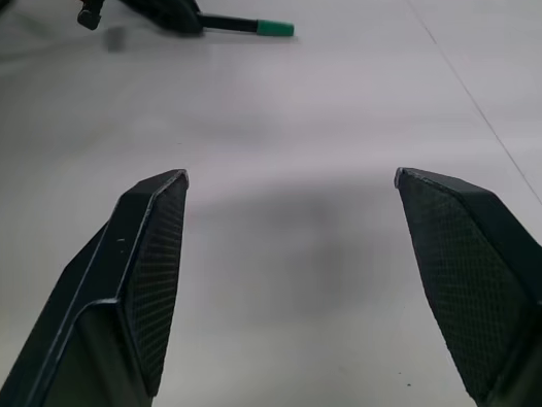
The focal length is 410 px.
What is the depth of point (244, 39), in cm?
33.6
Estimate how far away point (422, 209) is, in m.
0.089
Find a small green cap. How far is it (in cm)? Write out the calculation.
Position in the image: (268, 28)
Edge pixels: (258, 27), (294, 31)
Size in pixels = sqrt((294 - 258)^2 + (31 - 27)^2) = 36 px
Physical size ≈ 3.1 cm
Depth = focal length * physical size / size in pixels = 410 * 3.1 / 36 = 35.3 cm
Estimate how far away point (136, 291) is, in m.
0.063
